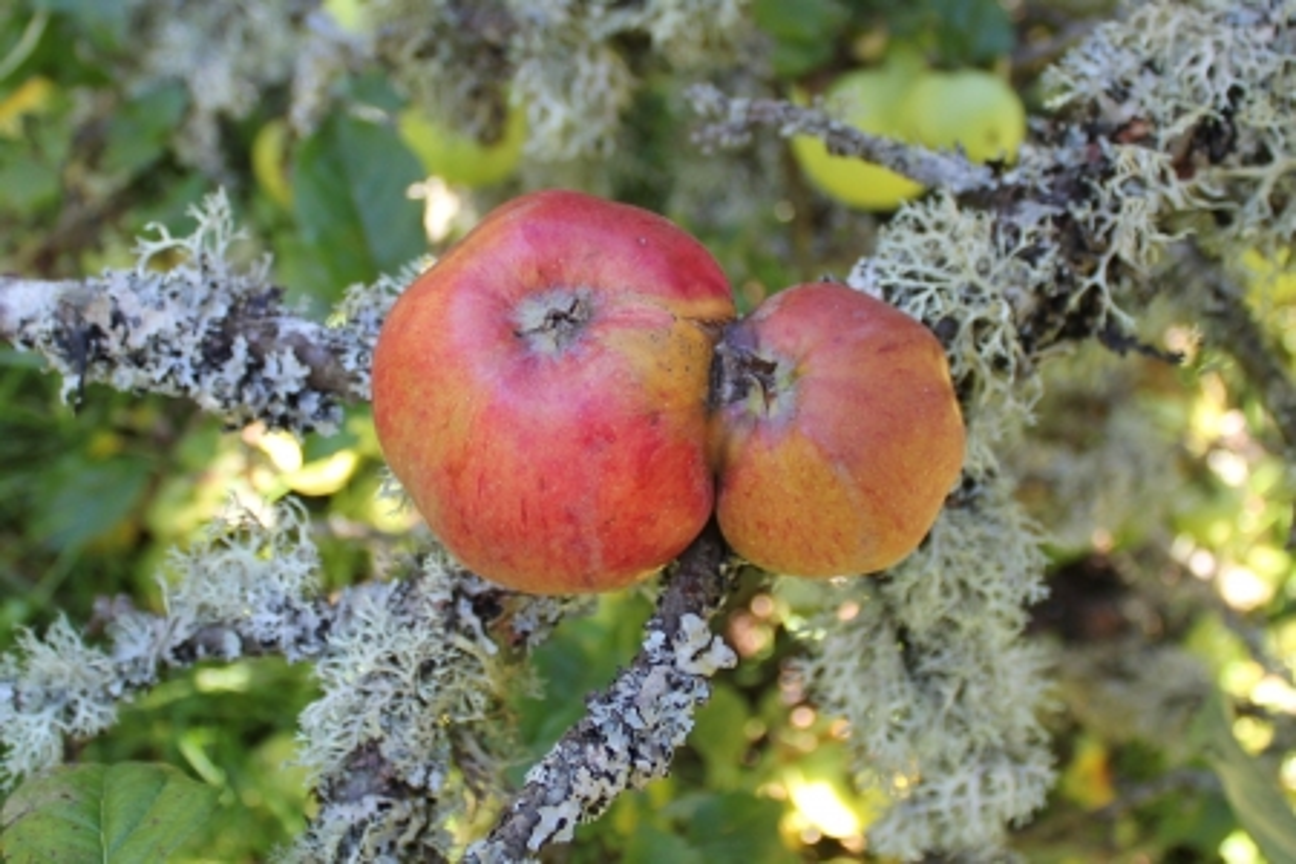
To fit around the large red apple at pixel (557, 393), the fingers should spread 69 millimeters.
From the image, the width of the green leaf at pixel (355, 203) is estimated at 42 millimeters.
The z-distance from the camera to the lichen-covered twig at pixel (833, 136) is 367 millimeters.
